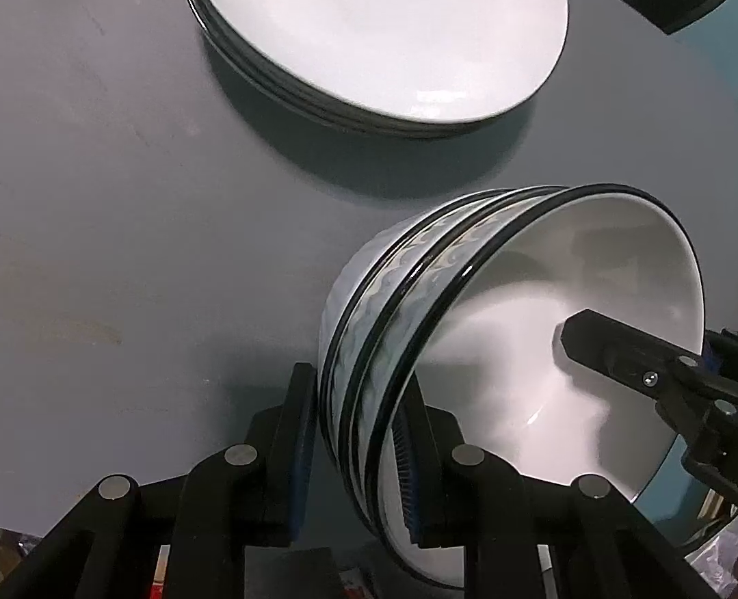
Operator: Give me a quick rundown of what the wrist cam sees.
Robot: A black gripper has its fingers on either side of the walls of a tilted stack of white bowls with black rims. A stack of white dishes sits on the grey surface near the top of the frame. Another black gripper-like part reaches in from the right, over the inside of the front bowl.
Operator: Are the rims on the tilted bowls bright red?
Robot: No, the rims on the tilted bowls are black.
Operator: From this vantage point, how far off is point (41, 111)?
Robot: I'd say 5 inches.
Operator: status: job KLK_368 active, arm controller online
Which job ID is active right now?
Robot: The active job is KLK_368.
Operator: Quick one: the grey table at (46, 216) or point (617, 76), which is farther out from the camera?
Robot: Point (617, 76) lies farther out.
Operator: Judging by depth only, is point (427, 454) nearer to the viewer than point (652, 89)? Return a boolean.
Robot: true
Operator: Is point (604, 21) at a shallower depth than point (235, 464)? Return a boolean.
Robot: false
